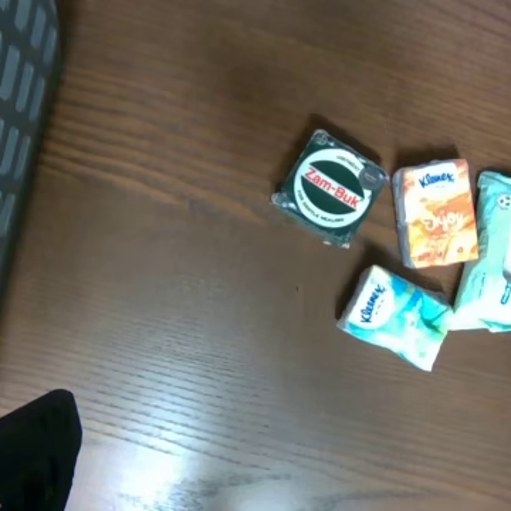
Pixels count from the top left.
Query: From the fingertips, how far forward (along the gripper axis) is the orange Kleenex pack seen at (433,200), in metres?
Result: 0.242 m
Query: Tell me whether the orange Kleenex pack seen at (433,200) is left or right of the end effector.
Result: right
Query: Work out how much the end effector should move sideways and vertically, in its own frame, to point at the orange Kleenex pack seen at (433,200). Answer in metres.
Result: right 0.097 m, down 0.037 m
